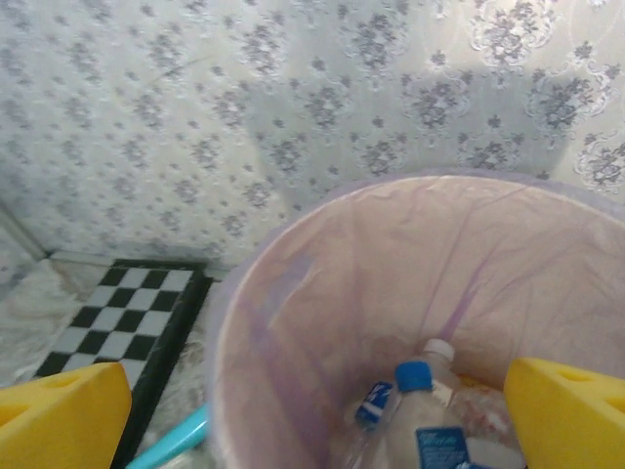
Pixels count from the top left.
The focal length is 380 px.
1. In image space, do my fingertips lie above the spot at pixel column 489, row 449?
Yes.
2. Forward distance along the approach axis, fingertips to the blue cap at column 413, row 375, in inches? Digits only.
6.6
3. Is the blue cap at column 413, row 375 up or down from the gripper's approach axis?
down
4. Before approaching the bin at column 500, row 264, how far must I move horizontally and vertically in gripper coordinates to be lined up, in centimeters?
15.7 to the right and 8.7 down
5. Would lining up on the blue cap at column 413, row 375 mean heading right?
Yes.
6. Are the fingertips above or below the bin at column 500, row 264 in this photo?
Below.
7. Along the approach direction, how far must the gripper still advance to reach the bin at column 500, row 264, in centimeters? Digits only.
20.9
